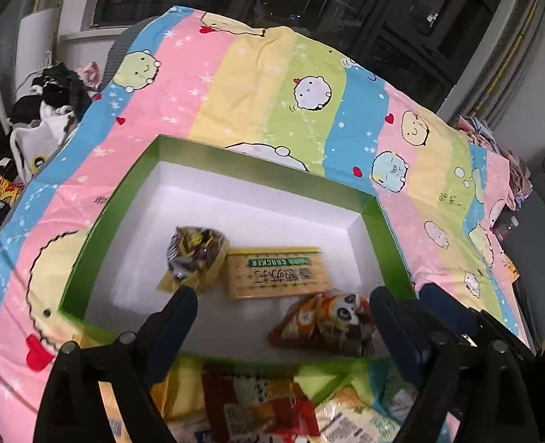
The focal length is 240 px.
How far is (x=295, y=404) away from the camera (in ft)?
0.445

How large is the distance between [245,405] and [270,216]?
0.217 m

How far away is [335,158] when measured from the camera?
1.470 ft

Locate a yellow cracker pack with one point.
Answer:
[278,272]

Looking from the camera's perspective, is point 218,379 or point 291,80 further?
point 291,80

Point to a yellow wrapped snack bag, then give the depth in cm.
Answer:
(195, 256), 17.3 cm

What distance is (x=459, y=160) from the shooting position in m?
0.498

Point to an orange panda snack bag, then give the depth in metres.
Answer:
(324, 324), 0.167 metres

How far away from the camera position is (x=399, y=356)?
6.7cm

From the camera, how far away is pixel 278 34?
0.373 m

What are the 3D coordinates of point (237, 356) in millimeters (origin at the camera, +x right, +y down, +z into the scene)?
(-30, 110, 171)

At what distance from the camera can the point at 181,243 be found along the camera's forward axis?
0.176 m

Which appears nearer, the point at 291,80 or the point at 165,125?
the point at 165,125

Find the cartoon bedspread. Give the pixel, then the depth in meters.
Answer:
(363, 126), 0.447 meters

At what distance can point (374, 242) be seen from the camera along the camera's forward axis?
26.6 centimetres

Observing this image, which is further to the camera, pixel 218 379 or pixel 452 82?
pixel 452 82

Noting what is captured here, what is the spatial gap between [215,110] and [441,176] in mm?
560

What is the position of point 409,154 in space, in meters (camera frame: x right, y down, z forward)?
(0.324, -0.162, 0.483)

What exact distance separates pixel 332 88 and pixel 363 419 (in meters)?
0.509

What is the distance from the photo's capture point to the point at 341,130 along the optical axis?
43.9 cm

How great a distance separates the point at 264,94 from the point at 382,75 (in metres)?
1.028
